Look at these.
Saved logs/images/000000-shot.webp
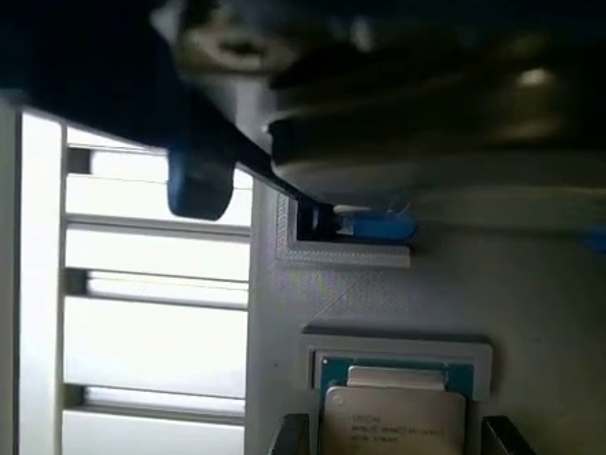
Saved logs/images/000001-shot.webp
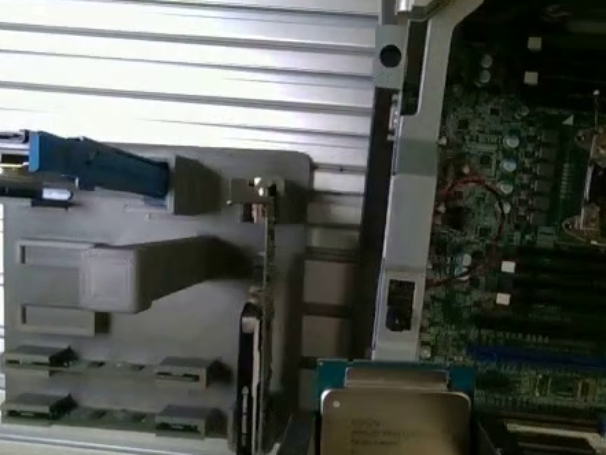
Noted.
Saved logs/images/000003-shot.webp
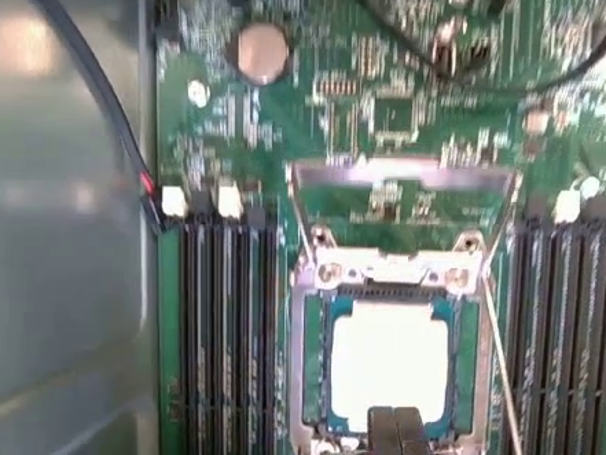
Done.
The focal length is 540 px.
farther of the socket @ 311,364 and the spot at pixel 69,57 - the socket @ 311,364
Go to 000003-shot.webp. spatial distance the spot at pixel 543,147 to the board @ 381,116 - 6.0 centimeters
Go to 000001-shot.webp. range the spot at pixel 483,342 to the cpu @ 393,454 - 23.4 centimeters
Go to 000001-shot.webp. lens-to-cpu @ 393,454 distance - 13.6 centimeters
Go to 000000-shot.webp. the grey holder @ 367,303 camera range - 16.3 centimeters
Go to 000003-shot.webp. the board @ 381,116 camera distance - 20.2 centimeters
